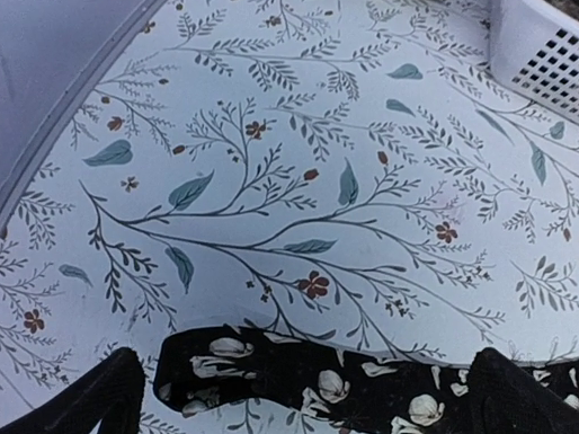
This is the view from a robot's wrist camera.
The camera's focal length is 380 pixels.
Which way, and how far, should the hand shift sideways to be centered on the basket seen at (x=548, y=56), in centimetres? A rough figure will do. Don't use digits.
right eighteen centimetres
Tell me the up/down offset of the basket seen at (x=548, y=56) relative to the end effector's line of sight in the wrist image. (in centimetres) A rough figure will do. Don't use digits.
up seven centimetres
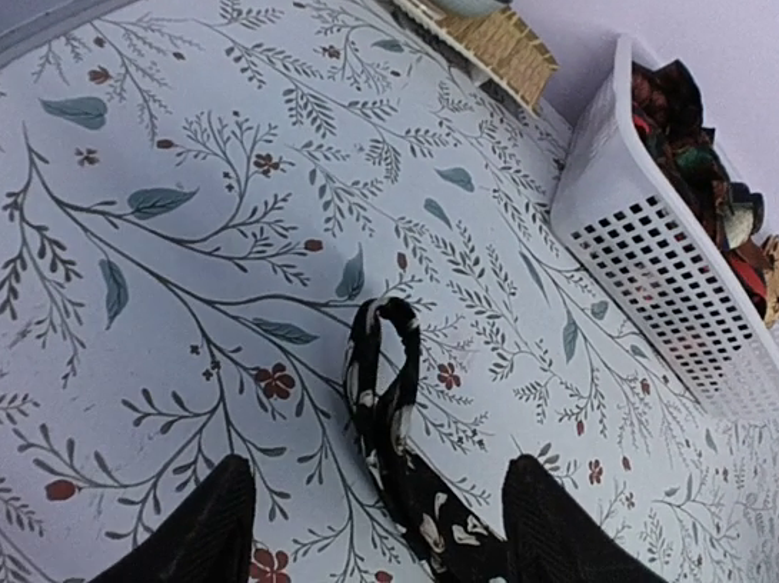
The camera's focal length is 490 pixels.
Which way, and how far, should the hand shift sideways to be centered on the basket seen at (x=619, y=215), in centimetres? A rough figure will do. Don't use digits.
right fifteen centimetres
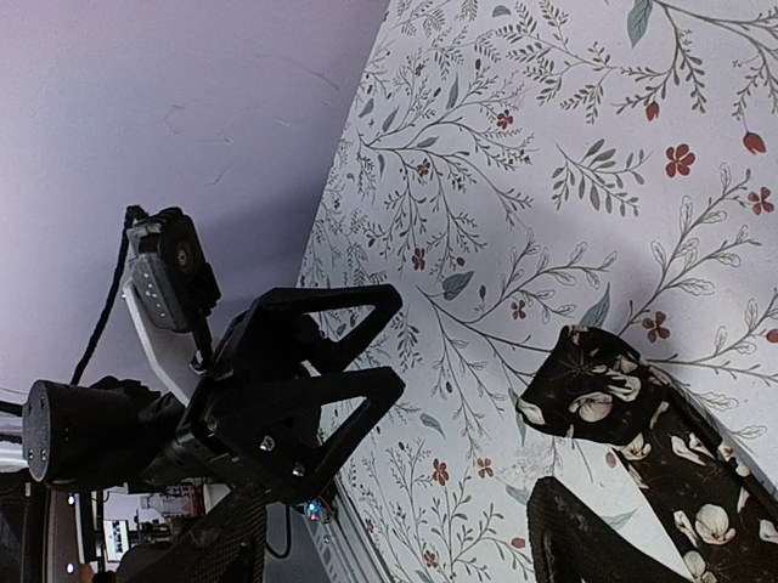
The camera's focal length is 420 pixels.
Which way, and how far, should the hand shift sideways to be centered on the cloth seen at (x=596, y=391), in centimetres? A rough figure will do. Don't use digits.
right eight centimetres
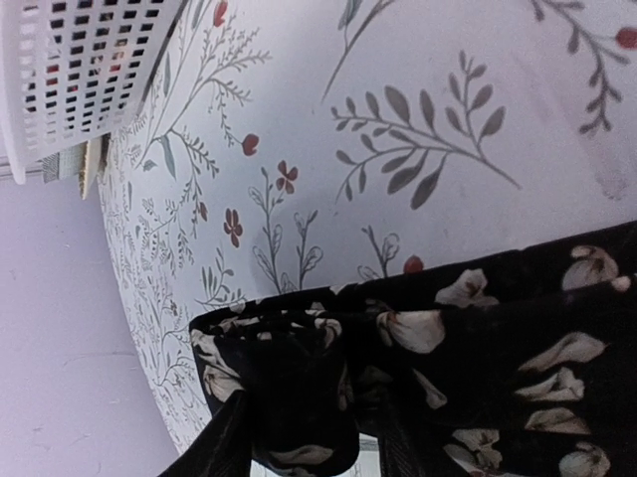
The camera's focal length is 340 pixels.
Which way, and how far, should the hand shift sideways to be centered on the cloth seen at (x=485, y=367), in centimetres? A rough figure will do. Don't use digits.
right four centimetres
